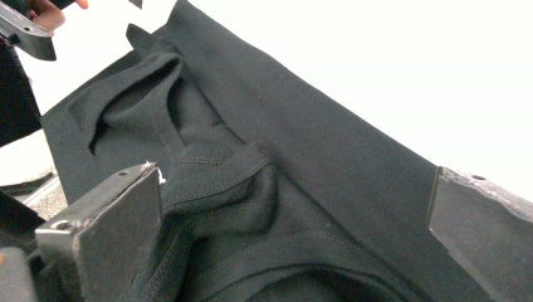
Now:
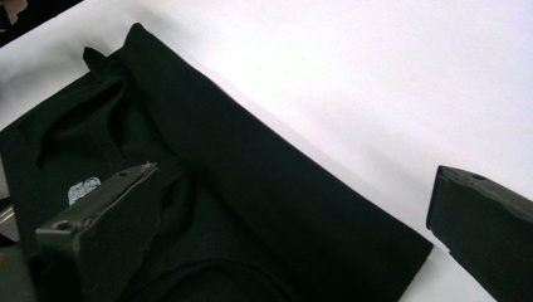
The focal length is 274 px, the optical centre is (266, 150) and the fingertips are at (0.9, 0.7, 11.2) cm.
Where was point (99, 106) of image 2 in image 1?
[155, 85]
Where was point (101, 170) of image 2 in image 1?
[158, 156]
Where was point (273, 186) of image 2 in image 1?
[367, 179]
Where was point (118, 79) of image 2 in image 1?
[175, 56]
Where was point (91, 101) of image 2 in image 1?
[146, 79]
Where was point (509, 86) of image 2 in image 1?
out of view
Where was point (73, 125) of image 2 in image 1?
[128, 105]
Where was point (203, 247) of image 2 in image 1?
[293, 247]
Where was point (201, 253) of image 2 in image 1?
[292, 254]
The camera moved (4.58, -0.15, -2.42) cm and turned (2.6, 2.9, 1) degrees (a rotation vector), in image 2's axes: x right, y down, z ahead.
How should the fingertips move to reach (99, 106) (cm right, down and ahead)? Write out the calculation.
Same point in image 1: (155, 85)
Lens distortion: small
Without the rotation = (155, 85) rotated by (-2.6, -2.9, -1) degrees = (139, 99)
Shift in x = 139 - 99 = 40 px
Pixels from centre = 139 - 266 = -127 px
Depth = (focal length * move right - pixels from centre * move ahead) / shift = (274 * 4.58 - (-127) * (-2.42)) / 40 = (1254.92 - 307.34) / 40 = 947.58 / 40 = 23.7 cm
Right of the camera = (x - centre x) * depth / focal length = (99 - 266) * 23.7 / 274 = -14.4 cm
Down from the camera = (y - centre y) * depth / focal length = (106 - 150) * 23.7 / 274 = -3.8 cm
From the fingertips = (right, down, depth) - fingertips = (-14.4, -3.8, 23.7) - (0.9, 0.7, 11.2) = (-15.3, -4.5, 12.5) cm
Would closing now pinch that exact spot? no
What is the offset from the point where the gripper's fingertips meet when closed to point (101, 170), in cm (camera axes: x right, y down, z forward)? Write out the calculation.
Same point in image 1: (158, 156)
Lens distortion: small
Without the rotation = (158, 156) rotated by (-2.6, -2.9, -1) degrees = (142, 171)
Shift in x = 142 - 101 = 41 px
Pixels from centre = 142 - 266 = -124 px
Depth = (focal length * move right - pixels from centre * move ahead) / shift = (274 * 4.58 - (-124) * (-2.42)) / 41 = (1254.92 - 300.08) / 41 = 954.84 / 41 = 23.3 cm
Right of the camera = (x - centre x) * depth / focal length = (101 - 266) * 23.3 / 274 = -14.0 cm
Down from the camera = (y - centre y) * depth / focal length = (170 - 150) * 23.3 / 274 = 1.7 cm
From the fingertips = (right, down, depth) - fingertips = (-14.0, 1.7, 23.3) - (0.9, 0.7, 11.2) = (-14.9, 1.0, 12.1) cm
Would closing now pinch that exact spot? no
